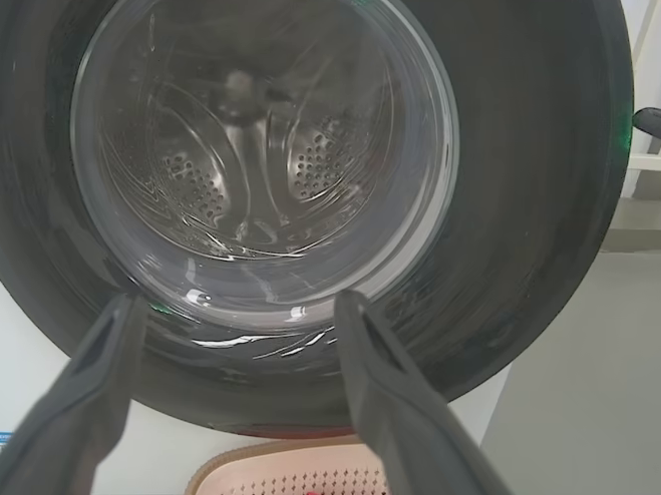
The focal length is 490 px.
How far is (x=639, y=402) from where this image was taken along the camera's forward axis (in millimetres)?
1001

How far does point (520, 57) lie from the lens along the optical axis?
15.57 inches

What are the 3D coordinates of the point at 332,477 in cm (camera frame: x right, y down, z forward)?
(0.3, 26.7, 56.5)

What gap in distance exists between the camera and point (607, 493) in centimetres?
77.8

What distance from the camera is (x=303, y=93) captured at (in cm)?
44.4

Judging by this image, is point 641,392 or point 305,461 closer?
point 305,461

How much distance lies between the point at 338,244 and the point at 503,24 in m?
0.228

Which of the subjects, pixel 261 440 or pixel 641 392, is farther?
pixel 641 392

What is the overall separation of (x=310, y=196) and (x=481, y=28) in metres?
0.198

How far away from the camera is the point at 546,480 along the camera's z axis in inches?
30.46

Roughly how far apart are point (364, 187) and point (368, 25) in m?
0.145

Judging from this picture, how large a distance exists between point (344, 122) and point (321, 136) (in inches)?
0.95

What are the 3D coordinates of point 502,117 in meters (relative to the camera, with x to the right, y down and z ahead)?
(0.135, -0.103, 0.424)

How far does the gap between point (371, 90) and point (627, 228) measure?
54.67 inches

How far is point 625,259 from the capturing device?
1572mm

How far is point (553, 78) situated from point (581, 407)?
75.0 cm

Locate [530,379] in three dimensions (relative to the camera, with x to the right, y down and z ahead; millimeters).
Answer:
(372, 251, 990)

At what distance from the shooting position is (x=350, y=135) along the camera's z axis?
468mm

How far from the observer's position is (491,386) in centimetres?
55.2

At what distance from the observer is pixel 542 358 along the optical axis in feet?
3.469
